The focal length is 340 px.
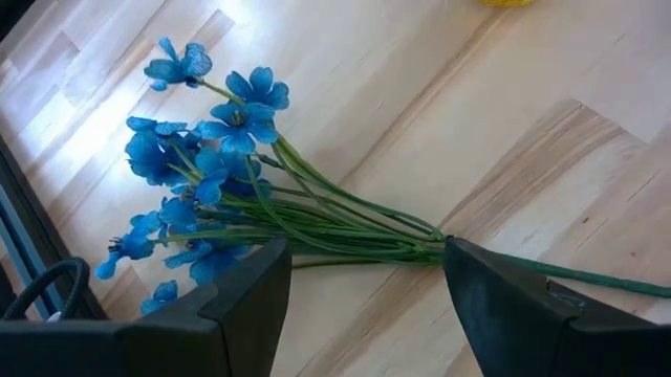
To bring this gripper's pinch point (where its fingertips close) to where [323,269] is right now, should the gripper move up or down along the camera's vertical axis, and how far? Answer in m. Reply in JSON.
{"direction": "down", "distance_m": 0.024}

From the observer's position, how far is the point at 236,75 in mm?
175

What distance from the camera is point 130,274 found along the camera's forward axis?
228 millimetres

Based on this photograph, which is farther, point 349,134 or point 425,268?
point 349,134

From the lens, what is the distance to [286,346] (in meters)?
0.187

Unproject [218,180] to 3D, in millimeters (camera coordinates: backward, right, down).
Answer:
(-172, -61, -6)

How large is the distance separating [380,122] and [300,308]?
11.5cm

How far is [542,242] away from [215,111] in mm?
172

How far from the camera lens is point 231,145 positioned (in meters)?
0.157

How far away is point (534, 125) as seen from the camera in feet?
0.560

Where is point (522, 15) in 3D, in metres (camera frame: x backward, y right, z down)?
(-0.183, 0.100, -0.096)

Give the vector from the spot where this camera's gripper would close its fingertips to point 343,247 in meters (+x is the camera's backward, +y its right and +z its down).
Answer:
(-0.067, -0.008, 0.010)

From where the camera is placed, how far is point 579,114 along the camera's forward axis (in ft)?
0.543

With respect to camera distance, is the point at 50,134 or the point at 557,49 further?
the point at 50,134

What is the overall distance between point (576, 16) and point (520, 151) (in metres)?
0.078

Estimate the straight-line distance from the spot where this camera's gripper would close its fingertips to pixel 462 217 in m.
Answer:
0.082

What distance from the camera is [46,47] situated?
0.987 feet

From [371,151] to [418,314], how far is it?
9.1 centimetres

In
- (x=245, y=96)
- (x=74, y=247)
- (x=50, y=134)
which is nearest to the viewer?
(x=245, y=96)

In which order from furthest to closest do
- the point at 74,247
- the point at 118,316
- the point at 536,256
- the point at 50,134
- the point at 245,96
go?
the point at 50,134
the point at 74,247
the point at 118,316
the point at 245,96
the point at 536,256

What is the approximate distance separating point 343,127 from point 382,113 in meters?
0.024

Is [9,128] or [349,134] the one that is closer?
[349,134]

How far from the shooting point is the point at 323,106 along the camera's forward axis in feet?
0.684

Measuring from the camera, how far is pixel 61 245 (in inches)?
9.75

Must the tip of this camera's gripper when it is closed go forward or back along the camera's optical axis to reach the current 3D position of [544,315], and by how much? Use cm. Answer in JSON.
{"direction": "back", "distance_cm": 4.8}

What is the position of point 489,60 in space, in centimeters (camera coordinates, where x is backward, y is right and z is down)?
(-18.4, 8.2, -7.2)

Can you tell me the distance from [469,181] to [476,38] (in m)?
0.082
